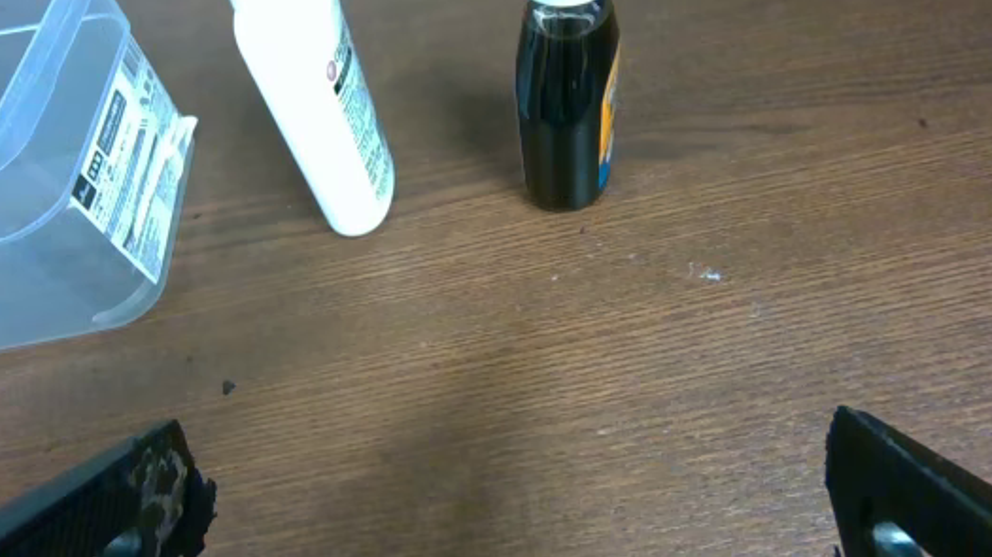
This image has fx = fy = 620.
Which side of the container at [38, 131] do I nudge, left or right, so it ends up farther from the middle of the image? right
Taking x to grow rightward, would the offset dx = x_centre - x_object for the container at [38, 131] be negative or positive? positive
